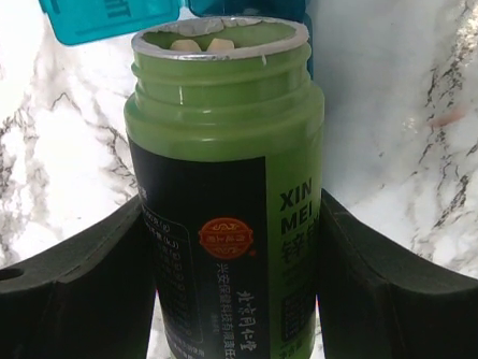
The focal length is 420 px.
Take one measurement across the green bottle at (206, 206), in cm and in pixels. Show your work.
True span ≈ 4.4 cm
Edge pixels: (144, 206), (319, 206)
Span in the image = 319 - 144 = 175 px
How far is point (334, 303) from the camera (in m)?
0.100
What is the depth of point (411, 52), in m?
0.144
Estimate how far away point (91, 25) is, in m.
0.125
